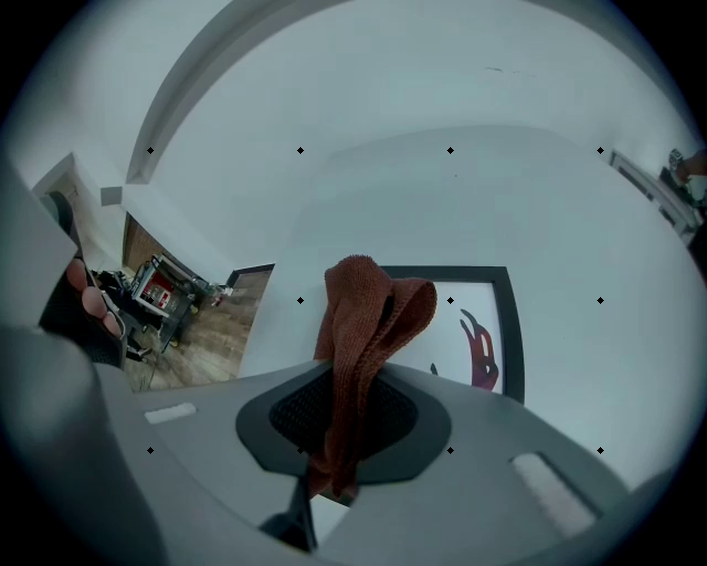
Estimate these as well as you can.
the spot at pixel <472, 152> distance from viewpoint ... 262 mm
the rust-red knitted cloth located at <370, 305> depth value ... 96 mm
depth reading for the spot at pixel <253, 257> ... 1305 mm
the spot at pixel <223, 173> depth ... 696 mm
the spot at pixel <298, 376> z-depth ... 74 mm
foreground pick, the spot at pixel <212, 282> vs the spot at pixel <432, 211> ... the spot at pixel <432, 211>
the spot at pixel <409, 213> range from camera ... 206 mm
